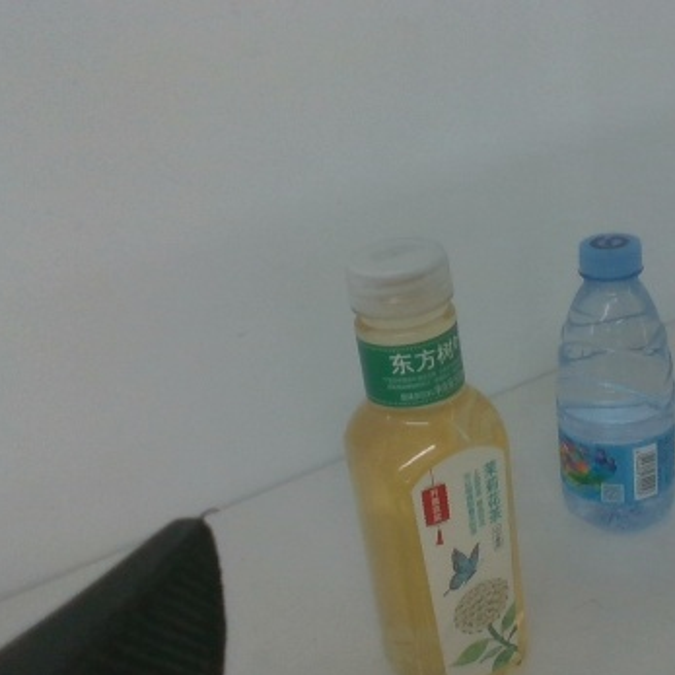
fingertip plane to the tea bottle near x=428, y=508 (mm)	201
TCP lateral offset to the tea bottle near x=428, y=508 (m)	left: 0.016
